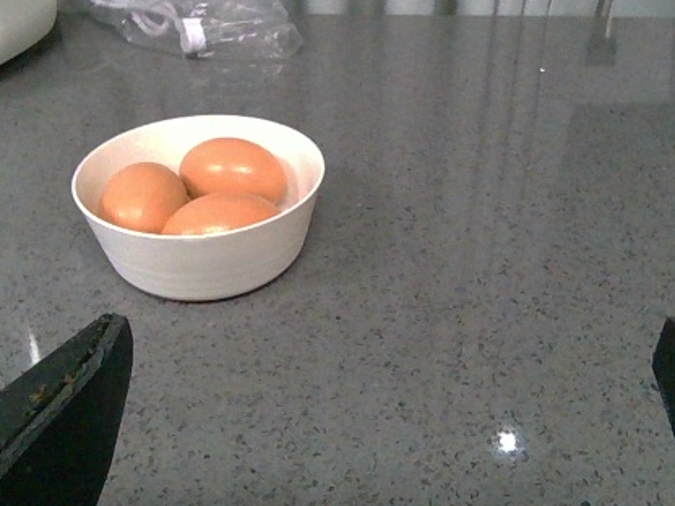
- 20 cm wide hole, the bowl pass or not
- Yes
- Depth of the bowl from the viewer?
- Approx. 27.2 cm
- Tell me the distance from the viewpoint to the top egg @ 223,166.
- Approx. 32.7 cm
- Estimate the true distance between the bowl @ 193,268 and the top egg @ 223,166.
- Approx. 7.2 cm
